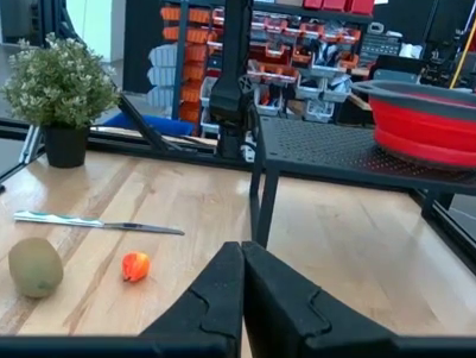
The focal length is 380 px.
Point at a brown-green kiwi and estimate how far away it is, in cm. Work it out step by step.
Pixel: (35, 256)
Edge pixels: (30, 238), (41, 296)
Span in pixels = √((41 − 30)² + (296 − 238)²) = 59 px
Physical span ≈ 6.1 cm
Distance = focal length × physical span ÷ span in pixels = 380 × 6.1 ÷ 59 = 39.3 cm
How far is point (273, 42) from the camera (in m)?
2.246
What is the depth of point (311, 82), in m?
2.202
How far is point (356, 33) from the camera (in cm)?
212.1
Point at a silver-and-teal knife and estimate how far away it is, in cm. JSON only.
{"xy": [24, 217], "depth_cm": 51.3}
